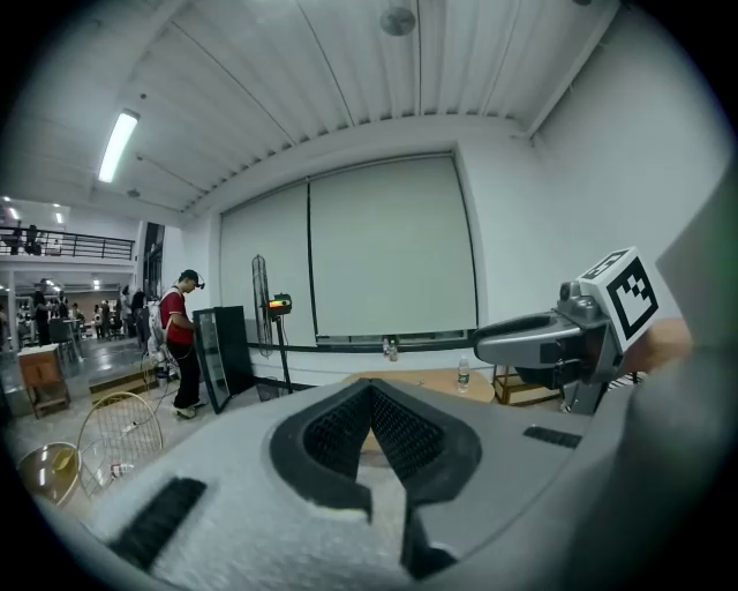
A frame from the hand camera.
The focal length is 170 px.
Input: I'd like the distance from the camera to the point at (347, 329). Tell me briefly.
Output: Close to 1.87 m.
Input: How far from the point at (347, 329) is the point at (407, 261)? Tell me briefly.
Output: Best guess: 0.96 m.
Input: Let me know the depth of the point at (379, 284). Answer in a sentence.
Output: It's about 1.79 m away.
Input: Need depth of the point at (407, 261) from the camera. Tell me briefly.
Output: Somewhere near 1.73 m.
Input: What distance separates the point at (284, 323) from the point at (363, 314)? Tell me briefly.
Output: 1.04 m or so.
